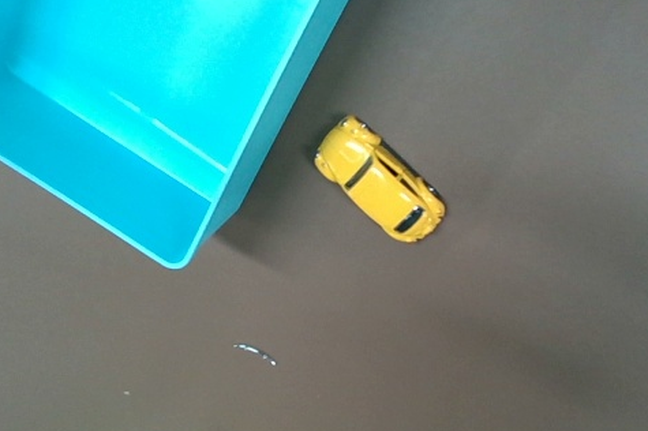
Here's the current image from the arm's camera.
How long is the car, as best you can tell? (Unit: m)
0.106
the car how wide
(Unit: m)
0.045
